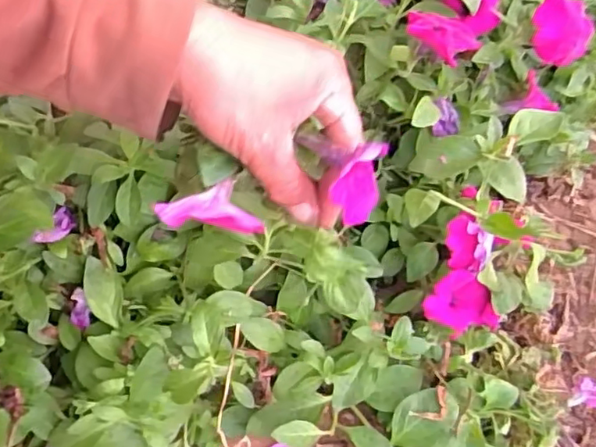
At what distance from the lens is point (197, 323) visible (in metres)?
0.36

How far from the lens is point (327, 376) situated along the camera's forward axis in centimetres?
38.8

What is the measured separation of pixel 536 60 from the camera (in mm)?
460

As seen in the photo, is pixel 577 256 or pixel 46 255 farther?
pixel 577 256

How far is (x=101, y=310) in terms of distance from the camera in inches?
15.68

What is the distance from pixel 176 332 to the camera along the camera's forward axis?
16.14 inches

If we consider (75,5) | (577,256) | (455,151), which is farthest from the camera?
(577,256)

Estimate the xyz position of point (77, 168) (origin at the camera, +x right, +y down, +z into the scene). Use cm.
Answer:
(-13.7, -3.4, 37.1)

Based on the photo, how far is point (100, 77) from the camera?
27.1 centimetres

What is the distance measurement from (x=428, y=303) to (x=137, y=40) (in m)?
0.25

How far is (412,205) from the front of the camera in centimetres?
38.9

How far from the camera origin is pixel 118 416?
0.38 m

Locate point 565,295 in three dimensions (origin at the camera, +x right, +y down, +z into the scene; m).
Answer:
(0.217, 0.058, 0.483)

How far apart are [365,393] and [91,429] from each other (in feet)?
0.60

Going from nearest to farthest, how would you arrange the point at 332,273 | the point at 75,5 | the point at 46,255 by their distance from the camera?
the point at 75,5 < the point at 332,273 < the point at 46,255

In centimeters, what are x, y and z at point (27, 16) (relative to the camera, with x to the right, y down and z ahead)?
(-11.3, -8.7, 25.0)

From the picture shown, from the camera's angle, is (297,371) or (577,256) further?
(577,256)

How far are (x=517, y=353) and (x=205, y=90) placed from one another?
32.3 centimetres

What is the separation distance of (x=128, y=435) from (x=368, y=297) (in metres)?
0.19

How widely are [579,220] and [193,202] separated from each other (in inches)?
14.63

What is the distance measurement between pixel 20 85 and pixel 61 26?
4.9 centimetres

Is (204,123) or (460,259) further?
(460,259)

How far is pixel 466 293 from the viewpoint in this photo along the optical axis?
0.41 m
